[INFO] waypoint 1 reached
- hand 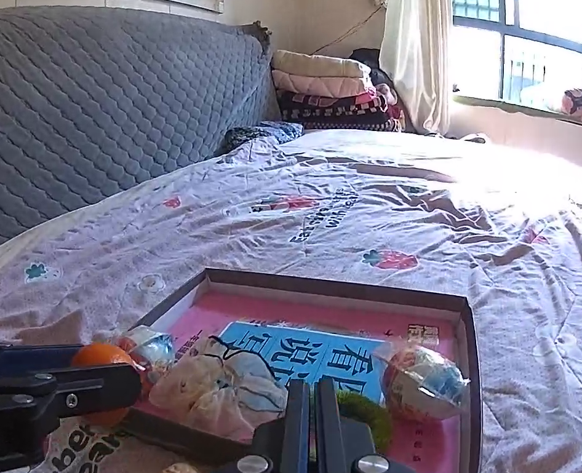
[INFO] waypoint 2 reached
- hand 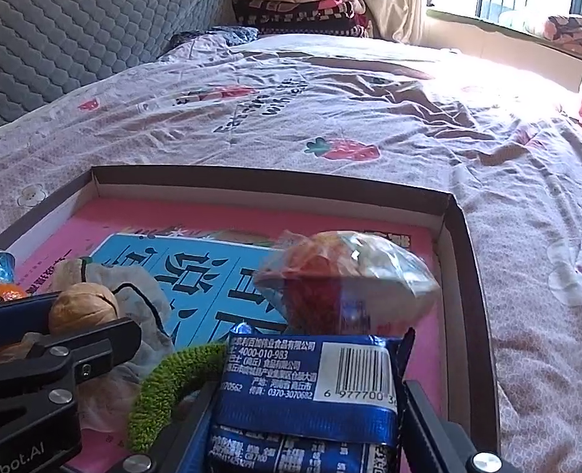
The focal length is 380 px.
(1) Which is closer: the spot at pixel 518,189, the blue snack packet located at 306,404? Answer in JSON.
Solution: {"result": "blue snack packet located at 306,404"}
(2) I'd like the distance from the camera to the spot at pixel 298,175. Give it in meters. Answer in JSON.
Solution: {"result_m": 0.269}
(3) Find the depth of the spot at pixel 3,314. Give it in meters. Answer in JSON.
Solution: {"result_m": 0.124}
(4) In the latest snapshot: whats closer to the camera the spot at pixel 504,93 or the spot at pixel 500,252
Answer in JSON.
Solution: {"result": "spot at pixel 500,252"}
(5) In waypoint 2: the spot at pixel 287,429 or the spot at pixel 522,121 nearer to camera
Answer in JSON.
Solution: {"result": "spot at pixel 287,429"}
